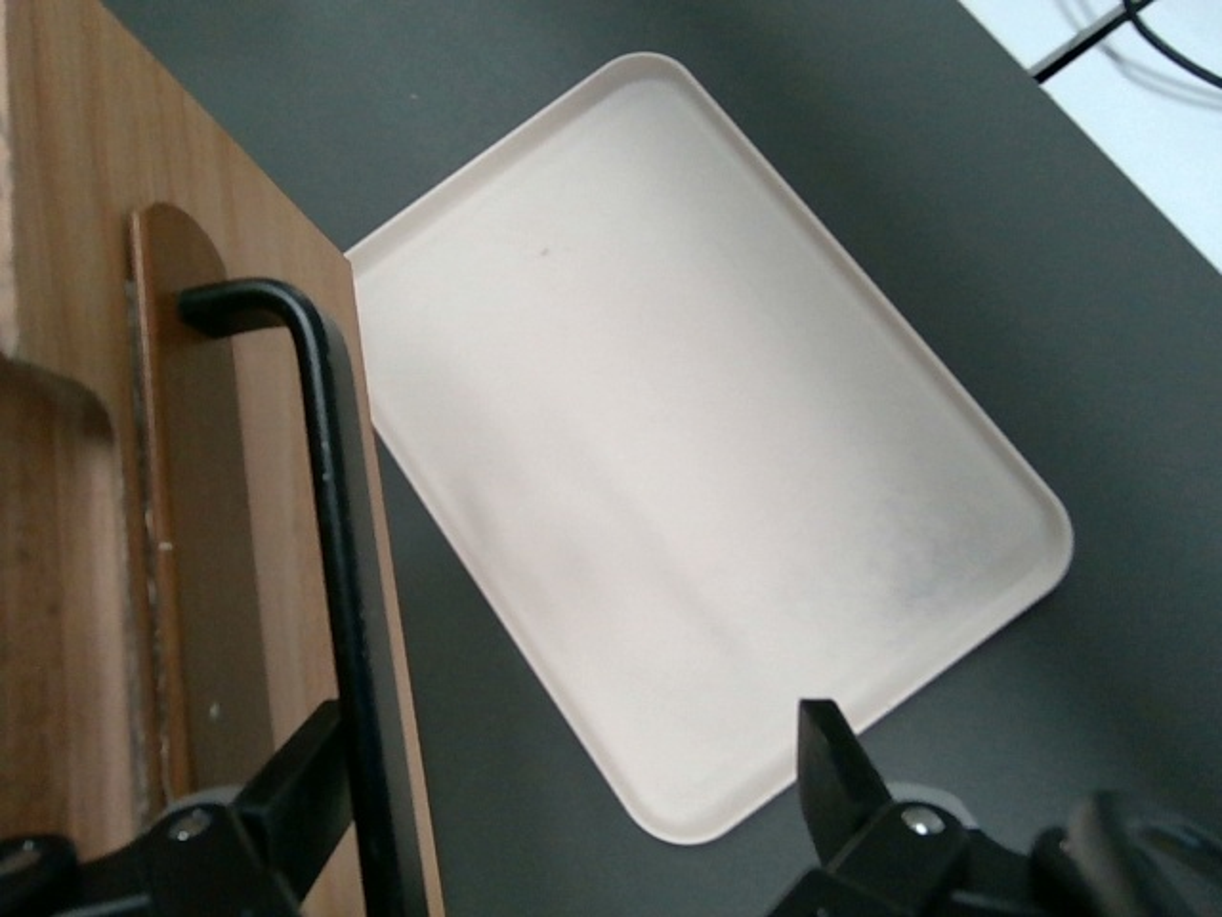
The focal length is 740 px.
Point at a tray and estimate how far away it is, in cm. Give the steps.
Position in the image: (722, 497)
Edge pixels: (477, 159), (884, 711)
Size in pixels = √((884 − 477)² + (711 − 159)²) = 686 px
True size ≈ 38.3 cm
Distance from the camera = focal length × true size / size in pixels = 740 × 38.3 / 686 = 41.3 cm
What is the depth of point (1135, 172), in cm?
40.0
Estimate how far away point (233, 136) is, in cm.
46.3
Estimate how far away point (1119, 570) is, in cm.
37.1
